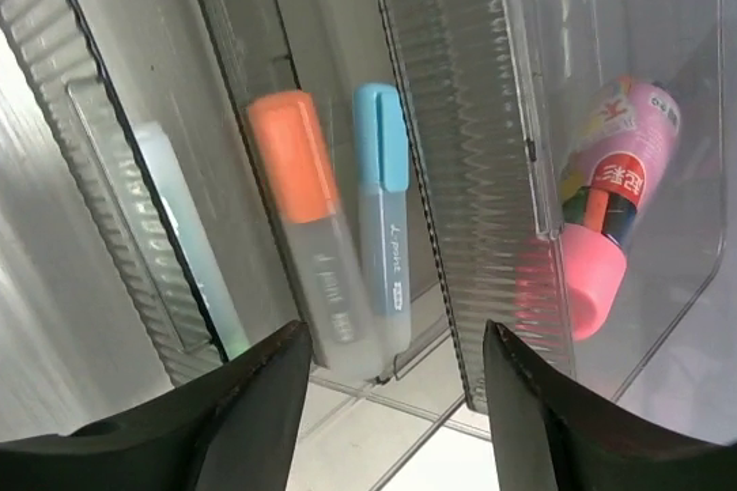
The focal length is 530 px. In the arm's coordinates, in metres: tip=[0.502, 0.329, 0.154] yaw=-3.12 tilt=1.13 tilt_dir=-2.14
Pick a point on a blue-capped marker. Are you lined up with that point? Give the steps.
Blue-capped marker: pixel (384, 187)
Spot straight below the gripper: (173, 302)
Gap right in the picture ≈ 0.049 m
Gap up in the picture ≈ 0.050 m
Picture right, in the arm's axes = (cos(yaw), sin(yaw)) = (cos(-3.12), sin(-3.12)) = (-1.000, -0.022)
Picture up, in the arm's axes = (-sin(yaw), cos(yaw)) = (0.022, -1.000)
Move = gap right * picture right + gap up * picture up = 0.049 * (-1.000, -0.022) + 0.050 * (0.022, -1.000) = (-0.048, -0.051) m
Target = tip + move = (0.502, 0.329) + (-0.048, -0.051) = (0.454, 0.278) m
Distance to move = sqrt((-0.048)^2 + (-0.051)^2) = 0.070 m
Lined up (within 0.02 m)? 0.070 >= 0.02, so no
